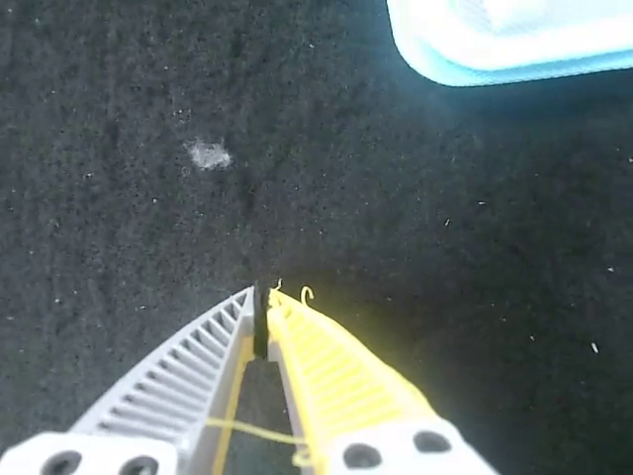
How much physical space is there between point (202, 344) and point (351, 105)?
0.104 metres

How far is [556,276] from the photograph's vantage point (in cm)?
14.1

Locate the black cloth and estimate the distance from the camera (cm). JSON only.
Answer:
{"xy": [149, 198], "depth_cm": 17.0}

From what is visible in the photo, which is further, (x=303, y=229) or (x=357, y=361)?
(x=303, y=229)

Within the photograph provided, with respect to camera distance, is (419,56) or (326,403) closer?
(326,403)

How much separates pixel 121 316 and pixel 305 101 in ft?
0.340

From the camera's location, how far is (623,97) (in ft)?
0.494

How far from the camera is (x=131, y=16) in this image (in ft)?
0.631

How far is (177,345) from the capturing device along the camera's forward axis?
0.104m

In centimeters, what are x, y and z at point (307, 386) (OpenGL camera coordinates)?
(-0.2, -3.1, -9.5)

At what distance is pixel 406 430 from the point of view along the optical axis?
0.077 meters

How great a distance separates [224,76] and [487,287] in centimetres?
12.6

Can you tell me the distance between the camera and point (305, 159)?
164 mm

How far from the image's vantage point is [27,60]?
0.643 feet

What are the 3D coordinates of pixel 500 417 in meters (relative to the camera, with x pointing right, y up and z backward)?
(0.056, -0.054, -0.137)

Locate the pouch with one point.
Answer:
[495,45]

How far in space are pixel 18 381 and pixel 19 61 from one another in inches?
5.37

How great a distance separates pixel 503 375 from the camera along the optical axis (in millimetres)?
139
